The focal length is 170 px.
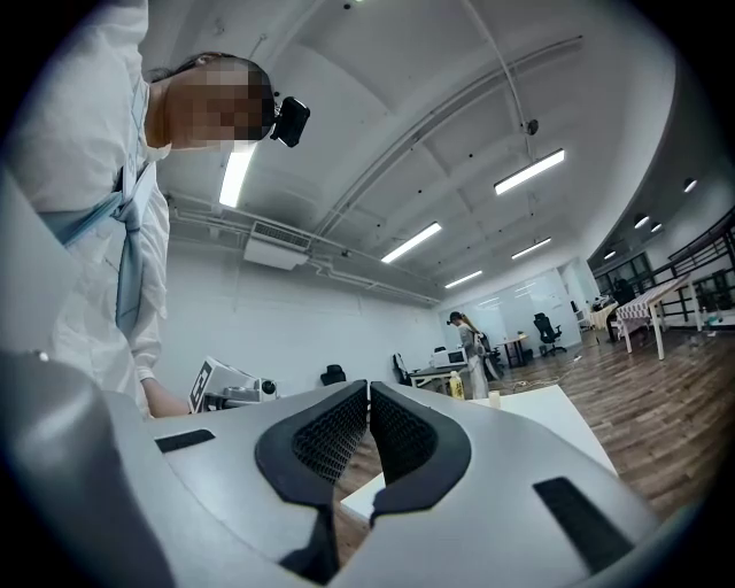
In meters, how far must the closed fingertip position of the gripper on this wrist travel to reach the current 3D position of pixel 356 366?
3.464

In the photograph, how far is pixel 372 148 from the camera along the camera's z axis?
5.590 ft

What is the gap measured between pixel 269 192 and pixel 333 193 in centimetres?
91.1

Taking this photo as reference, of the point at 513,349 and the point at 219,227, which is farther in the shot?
the point at 513,349

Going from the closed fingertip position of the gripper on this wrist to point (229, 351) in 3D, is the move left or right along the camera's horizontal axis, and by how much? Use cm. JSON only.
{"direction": "left", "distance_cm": 188.0}

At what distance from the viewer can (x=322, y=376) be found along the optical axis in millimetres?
2664

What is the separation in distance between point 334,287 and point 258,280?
4.992ft

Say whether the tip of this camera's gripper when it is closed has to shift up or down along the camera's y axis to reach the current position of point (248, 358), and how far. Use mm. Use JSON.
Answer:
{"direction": "down", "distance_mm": 822}

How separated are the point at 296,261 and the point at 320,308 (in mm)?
1007

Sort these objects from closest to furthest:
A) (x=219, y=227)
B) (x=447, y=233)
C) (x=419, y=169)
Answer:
(x=219, y=227)
(x=419, y=169)
(x=447, y=233)

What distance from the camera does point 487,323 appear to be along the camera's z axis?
16.111 feet

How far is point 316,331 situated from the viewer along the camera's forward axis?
2.996 metres

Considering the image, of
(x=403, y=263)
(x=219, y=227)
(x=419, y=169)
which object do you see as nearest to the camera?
(x=219, y=227)

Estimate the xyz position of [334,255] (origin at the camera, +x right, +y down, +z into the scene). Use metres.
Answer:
(-0.621, -0.778, 3.195)

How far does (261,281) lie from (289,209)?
1252mm

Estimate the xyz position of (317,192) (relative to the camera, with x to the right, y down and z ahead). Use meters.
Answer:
(-0.707, -1.475, 2.186)

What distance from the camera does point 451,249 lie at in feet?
15.115

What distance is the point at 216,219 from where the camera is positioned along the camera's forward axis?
178.8 cm

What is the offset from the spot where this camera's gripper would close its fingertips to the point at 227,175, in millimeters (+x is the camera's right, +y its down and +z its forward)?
(-1271, -1167, 1028)

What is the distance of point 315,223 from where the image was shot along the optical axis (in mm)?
2729

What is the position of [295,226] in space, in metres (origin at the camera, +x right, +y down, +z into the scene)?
(-1.226, -1.193, 2.720)

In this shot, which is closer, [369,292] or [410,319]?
[369,292]

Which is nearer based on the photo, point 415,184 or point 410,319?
point 415,184

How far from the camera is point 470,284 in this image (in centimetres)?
553.4

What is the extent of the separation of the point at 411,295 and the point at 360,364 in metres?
2.533

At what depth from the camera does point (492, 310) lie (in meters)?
4.857

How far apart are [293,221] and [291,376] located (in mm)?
2476
